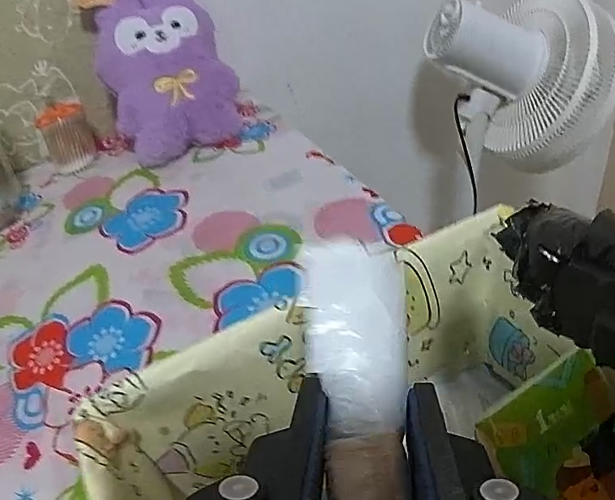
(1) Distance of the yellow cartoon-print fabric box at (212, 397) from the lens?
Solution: The depth is 17.2 cm.
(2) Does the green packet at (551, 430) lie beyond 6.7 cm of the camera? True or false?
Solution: true
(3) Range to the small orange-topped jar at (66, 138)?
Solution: 50.0 cm from the camera.
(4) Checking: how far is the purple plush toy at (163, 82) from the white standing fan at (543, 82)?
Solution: ~48.4 cm
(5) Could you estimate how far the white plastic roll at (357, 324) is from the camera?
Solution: The white plastic roll at (357, 324) sits about 11.5 cm away.
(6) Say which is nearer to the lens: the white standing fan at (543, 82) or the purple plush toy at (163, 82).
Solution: That's the purple plush toy.
